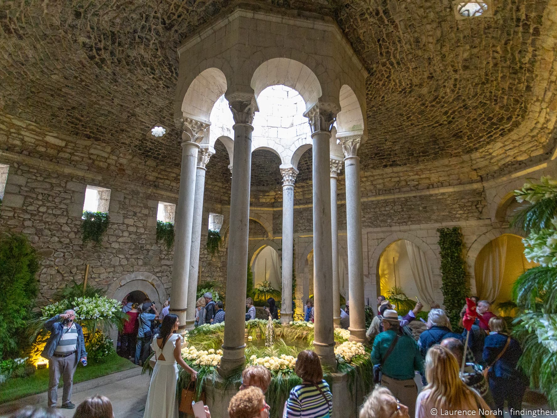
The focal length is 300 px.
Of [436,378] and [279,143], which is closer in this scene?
[436,378]

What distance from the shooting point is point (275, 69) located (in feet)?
15.7

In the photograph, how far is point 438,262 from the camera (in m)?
9.46

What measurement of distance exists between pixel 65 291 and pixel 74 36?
555 cm

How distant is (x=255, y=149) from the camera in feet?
25.9

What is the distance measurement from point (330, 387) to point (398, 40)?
5378mm

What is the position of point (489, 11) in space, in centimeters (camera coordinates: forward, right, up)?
(421, 299, 279)

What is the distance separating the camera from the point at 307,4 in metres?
4.54

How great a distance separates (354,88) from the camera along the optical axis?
17.4 feet

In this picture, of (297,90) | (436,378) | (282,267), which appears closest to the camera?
(436,378)

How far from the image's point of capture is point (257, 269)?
16.7 m

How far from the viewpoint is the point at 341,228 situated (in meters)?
11.4

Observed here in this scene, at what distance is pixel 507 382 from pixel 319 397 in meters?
2.70

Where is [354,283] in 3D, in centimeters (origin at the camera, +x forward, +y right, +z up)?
(539, 136, -132)

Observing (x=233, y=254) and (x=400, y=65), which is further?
(x=400, y=65)

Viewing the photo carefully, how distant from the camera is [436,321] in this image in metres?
3.68

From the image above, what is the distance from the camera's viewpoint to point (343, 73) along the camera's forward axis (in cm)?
494

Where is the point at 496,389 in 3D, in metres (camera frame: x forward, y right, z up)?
(3.51, 2.58, -2.14)

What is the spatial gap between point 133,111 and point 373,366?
7275 millimetres

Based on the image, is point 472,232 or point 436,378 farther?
point 472,232

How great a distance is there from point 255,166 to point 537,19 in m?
8.71

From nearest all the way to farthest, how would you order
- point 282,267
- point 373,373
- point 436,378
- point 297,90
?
point 436,378
point 373,373
point 297,90
point 282,267

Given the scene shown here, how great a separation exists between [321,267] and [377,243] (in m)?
7.01
